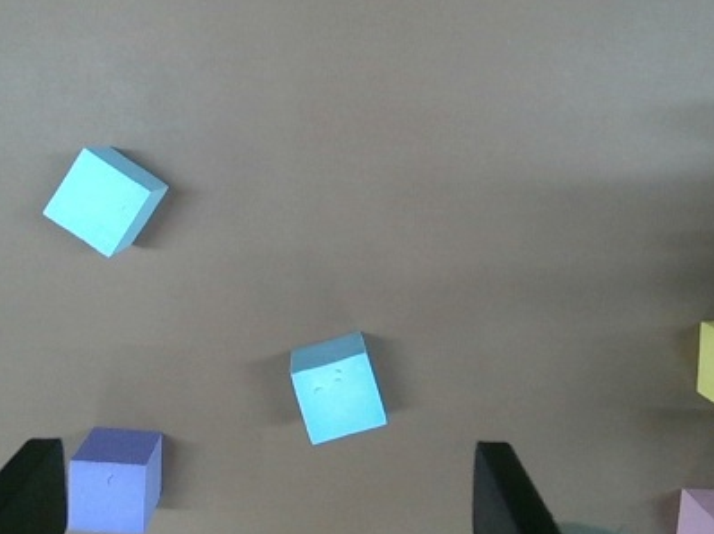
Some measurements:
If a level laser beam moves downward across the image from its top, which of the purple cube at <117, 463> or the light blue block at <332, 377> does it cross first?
the light blue block
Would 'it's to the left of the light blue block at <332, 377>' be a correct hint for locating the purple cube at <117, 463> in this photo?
yes
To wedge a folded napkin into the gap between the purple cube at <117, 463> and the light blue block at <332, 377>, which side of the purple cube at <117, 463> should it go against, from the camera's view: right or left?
right
